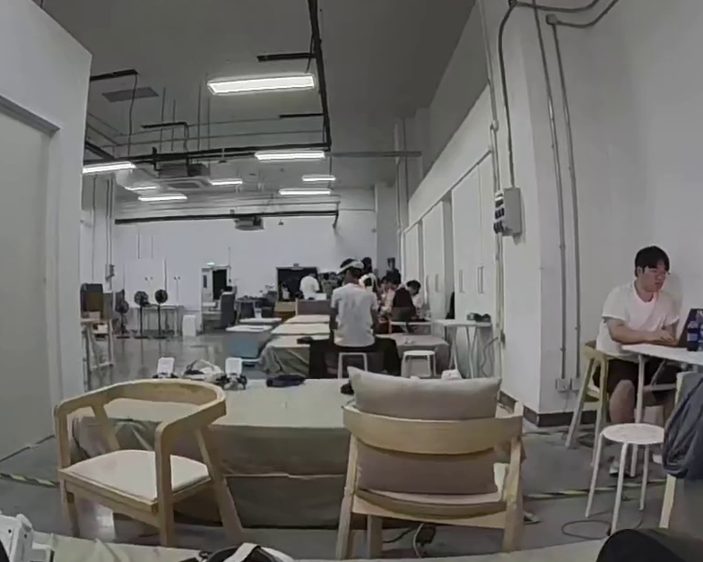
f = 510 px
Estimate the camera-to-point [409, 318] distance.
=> 22.1 feet
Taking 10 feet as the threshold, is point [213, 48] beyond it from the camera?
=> yes
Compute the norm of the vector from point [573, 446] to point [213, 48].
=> 25.7 feet
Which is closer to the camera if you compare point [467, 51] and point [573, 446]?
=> point [573, 446]
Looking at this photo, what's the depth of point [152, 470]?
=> 5.2 feet
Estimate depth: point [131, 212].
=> 25.8 feet
